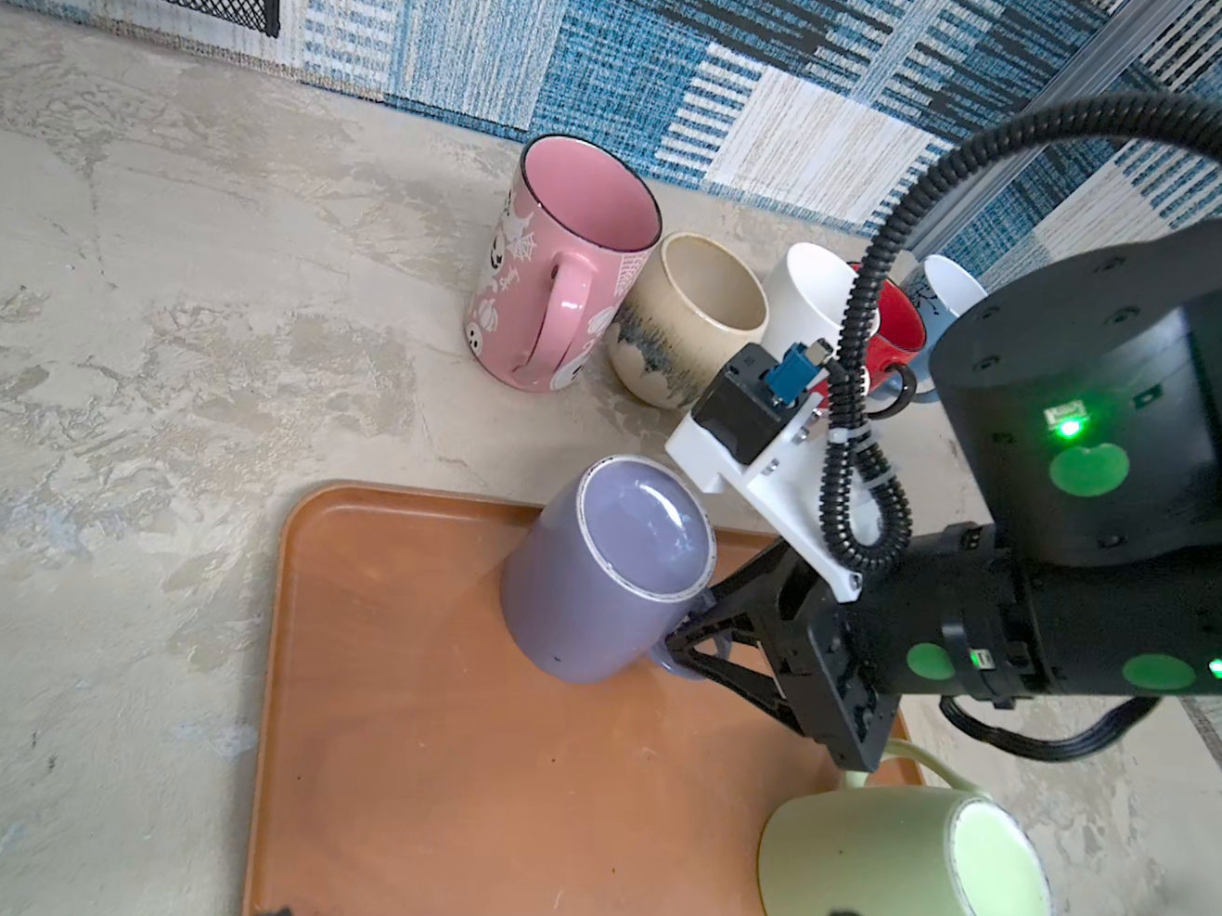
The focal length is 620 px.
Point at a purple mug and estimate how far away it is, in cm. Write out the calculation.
Position in the image: (600, 581)
Edge pixels: (545, 507), (666, 635)
Size in pixels = √((666 − 545)² + (635 − 507)²) = 176 px
Real size ≈ 8.0 cm
Distance from the camera = focal length × real size / size in pixels = 620 × 8.0 / 176 = 28.2 cm
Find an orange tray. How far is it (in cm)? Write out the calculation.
Position in the image: (475, 765)
Edge pixels: (255, 794), (777, 805)
Size in pixels = √((777 − 255)² + (805 − 794)²) = 522 px
Real size ≈ 26.6 cm
Distance from the camera = focal length × real size / size in pixels = 620 × 26.6 / 522 = 31.6 cm
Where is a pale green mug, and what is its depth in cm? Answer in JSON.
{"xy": [899, 871], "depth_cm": 26.2}
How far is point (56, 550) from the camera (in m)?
0.27
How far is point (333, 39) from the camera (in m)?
0.49
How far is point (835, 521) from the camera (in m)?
0.21
